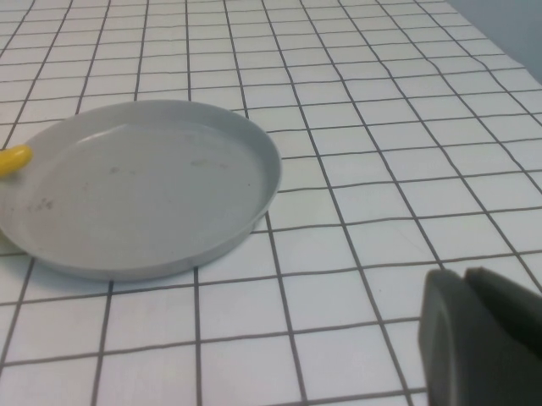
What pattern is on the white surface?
It has a grid of thin dark lines.

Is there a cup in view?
No, there is no cup in view.

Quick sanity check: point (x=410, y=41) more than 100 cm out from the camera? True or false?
false

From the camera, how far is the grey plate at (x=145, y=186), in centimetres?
37 cm

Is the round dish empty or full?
The round dish looks empty, though a yellow object reaches over its left edge.

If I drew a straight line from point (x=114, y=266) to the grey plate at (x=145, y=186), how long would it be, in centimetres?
8 cm

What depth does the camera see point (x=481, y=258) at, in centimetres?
32 cm

